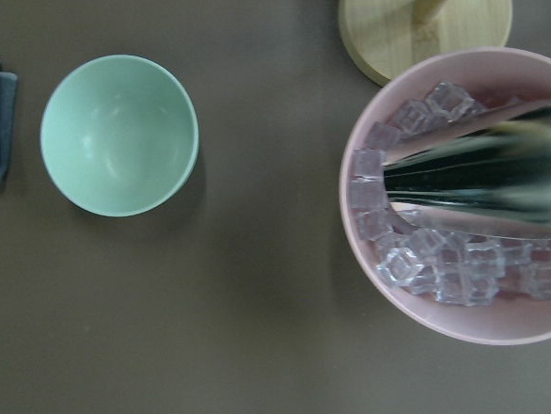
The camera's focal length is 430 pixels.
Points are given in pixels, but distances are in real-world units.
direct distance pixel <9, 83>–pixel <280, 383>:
39 cm
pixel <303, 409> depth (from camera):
39 cm
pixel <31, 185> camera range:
42 cm
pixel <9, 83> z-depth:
42 cm
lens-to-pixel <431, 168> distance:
30 cm
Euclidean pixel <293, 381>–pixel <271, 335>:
4 cm
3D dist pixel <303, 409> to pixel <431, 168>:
24 cm
